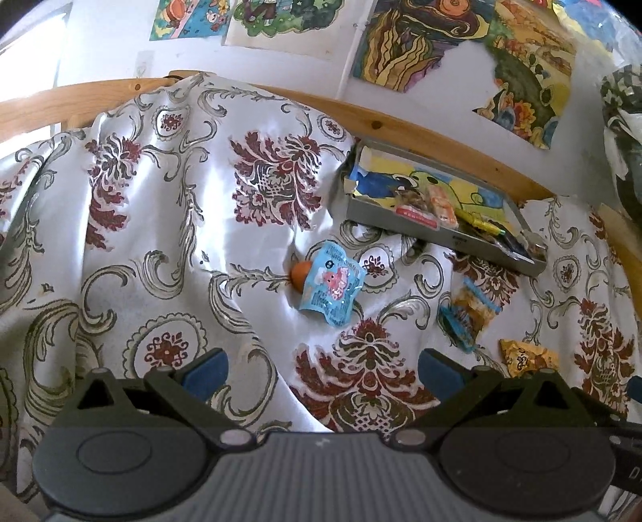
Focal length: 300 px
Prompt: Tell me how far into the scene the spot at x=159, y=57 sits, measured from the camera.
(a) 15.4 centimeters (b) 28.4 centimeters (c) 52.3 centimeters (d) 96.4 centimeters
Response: c

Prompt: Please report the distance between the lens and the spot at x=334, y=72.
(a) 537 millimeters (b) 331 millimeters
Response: a

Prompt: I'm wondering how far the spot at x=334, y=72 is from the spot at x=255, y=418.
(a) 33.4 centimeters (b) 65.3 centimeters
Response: b

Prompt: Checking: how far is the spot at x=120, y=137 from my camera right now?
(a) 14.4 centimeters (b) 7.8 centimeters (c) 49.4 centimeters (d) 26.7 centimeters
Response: d

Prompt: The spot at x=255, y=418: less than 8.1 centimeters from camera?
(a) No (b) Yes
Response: a

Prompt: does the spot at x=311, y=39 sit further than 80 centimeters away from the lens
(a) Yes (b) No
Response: b

